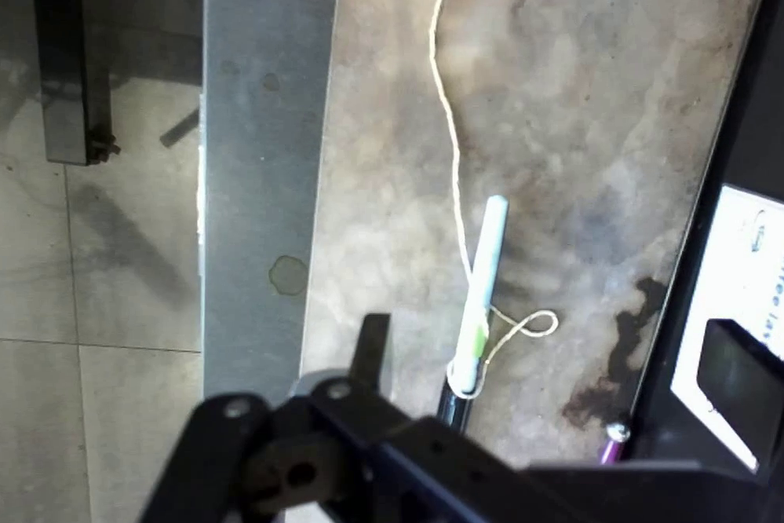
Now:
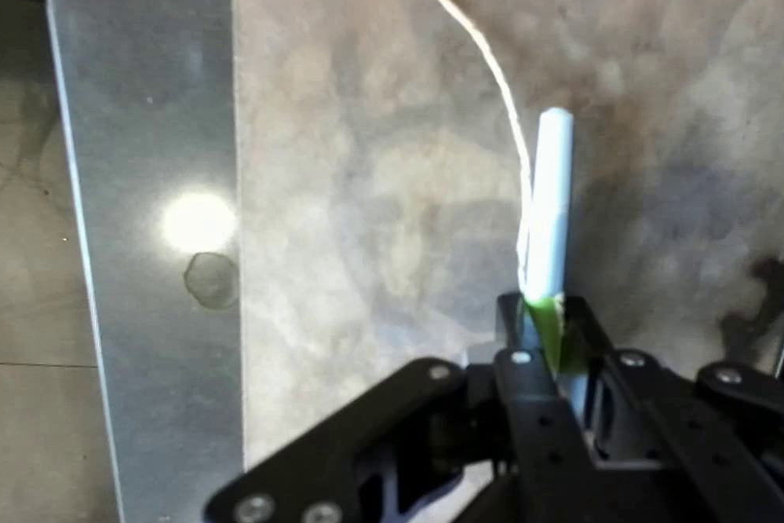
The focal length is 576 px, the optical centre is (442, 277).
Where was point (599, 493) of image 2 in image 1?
on the gripper
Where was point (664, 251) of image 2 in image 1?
[583, 271]
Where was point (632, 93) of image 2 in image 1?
[567, 173]
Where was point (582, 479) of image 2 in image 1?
on the gripper
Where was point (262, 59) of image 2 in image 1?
[339, 138]
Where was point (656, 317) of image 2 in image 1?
[576, 312]
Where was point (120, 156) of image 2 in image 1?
[237, 193]
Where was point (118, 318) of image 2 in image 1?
[220, 299]
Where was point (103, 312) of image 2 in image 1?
[210, 295]
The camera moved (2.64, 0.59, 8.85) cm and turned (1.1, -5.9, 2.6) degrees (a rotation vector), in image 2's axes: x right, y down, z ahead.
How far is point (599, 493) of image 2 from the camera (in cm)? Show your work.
Same point in image 1: it moves with the camera, so can't triangulate
Estimated depth ≈ 7.9 cm
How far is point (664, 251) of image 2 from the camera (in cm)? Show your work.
Same point in image 1: (583, 271)
Lens distortion: small
With the camera's turn undone = (583, 271) rotated by (-1.1, 5.9, -2.6) degrees = (648, 274)
Disparity in y = 274 - 251 = 23 px
Pixels from centre = 274 - 277 = -3 px
Depth = (focal length · move down - pixels from centre · move ahead) / disparity = (576 · 0.59 - (-3) · 8.85) / 23 = (339.84 - (-26.55)) / 23 = 366.39 / 23 = 15.9 cm
